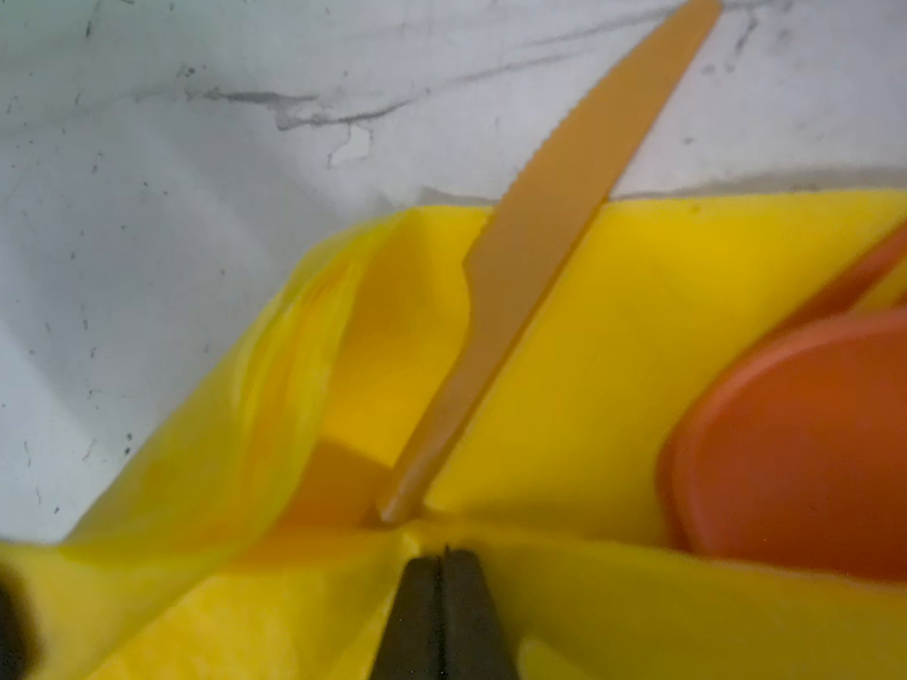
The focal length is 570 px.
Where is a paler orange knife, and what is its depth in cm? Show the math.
Location: (540, 220)
Endpoints: (487, 221), (563, 267)
Apparent span = √((563 - 487)² + (267 - 221)²) = 89 px
Actual span ≈ 1.4 cm
Depth = focal length · actual span / apparent span = 570 · 1.4 / 89 = 9.0 cm
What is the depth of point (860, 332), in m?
0.067
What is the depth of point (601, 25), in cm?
9.2
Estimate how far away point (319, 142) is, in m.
0.117
